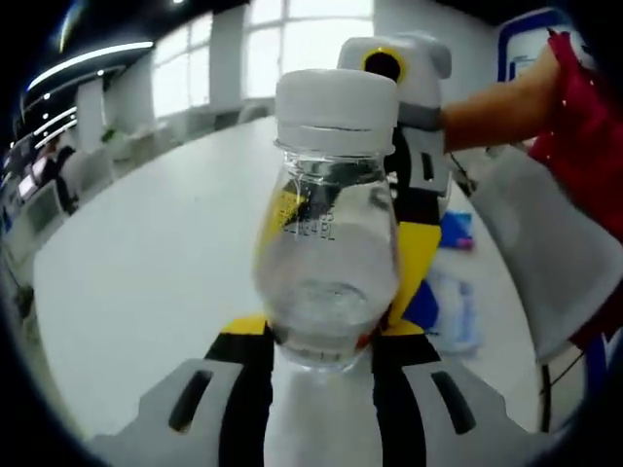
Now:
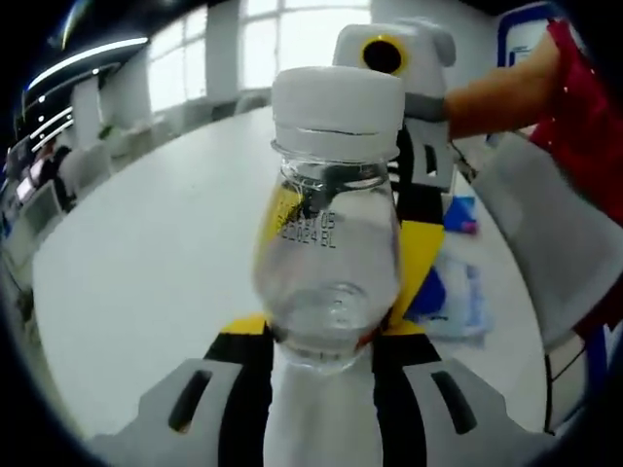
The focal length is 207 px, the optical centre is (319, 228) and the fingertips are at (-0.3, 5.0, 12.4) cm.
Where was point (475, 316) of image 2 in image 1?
[467, 332]
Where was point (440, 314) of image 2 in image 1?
[432, 330]
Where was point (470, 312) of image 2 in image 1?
[462, 328]
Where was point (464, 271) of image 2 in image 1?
[458, 288]
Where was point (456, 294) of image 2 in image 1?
[449, 310]
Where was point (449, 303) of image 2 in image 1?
[441, 319]
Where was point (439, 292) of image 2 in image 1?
[432, 308]
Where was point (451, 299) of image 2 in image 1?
[444, 315]
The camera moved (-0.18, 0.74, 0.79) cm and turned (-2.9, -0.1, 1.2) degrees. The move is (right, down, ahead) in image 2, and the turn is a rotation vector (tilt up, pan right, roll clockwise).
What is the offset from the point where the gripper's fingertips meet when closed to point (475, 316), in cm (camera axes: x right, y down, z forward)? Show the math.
In image 1: (467, 332)
Lens distortion: too large to triangulate
Depth: about 14.8 cm
Right of the camera: about 15.4 cm
Down from the camera: about 8.8 cm
Offset = (right, down, depth) - fingertips = (15.4, 8.8, 14.8) - (-0.3, 5.0, 12.4) = (15.7, 3.8, 2.4) cm
Between the fingers? no
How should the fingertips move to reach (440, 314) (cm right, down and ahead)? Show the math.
In image 1: (432, 330)
Lens distortion: too large to triangulate
Depth: about 16.1 cm
Right of the camera: about 11.6 cm
Down from the camera: about 8.3 cm
Offset = (right, down, depth) - fingertips = (11.6, 8.3, 16.1) - (-0.3, 5.0, 12.4) = (11.9, 3.3, 3.7) cm
Between the fingers? no
